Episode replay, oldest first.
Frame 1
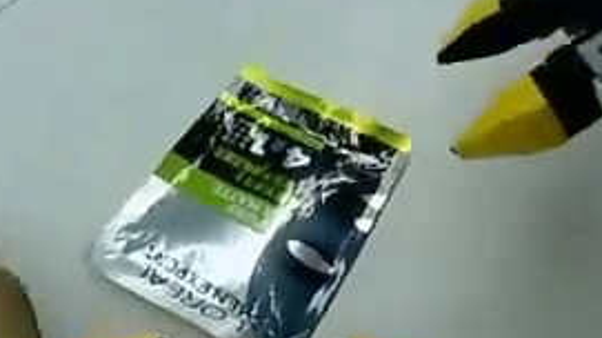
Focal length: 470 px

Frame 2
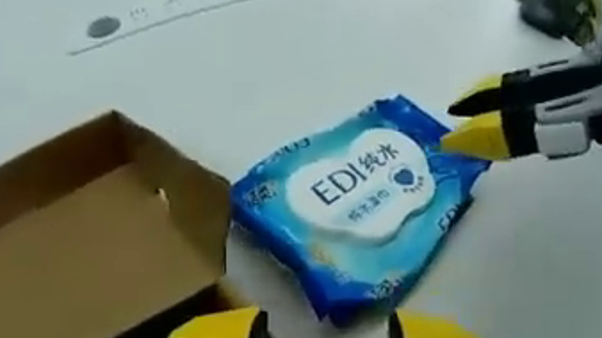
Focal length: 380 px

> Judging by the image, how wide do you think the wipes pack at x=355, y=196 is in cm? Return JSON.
{"result_cm": 11.7}
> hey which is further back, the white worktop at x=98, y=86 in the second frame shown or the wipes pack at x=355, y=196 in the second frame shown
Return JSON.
{"result": "white worktop"}
